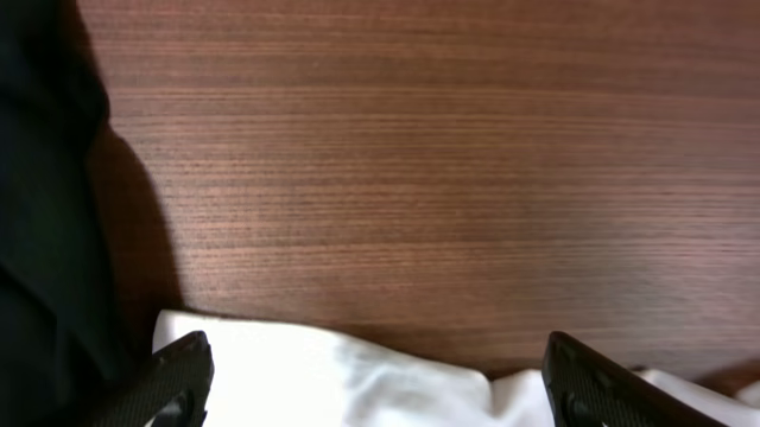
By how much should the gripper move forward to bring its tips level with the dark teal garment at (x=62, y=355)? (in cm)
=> 3.4 cm.
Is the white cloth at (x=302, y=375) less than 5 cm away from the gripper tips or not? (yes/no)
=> No.
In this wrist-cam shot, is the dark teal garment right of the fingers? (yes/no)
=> No.
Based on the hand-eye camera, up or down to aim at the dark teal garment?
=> Down.
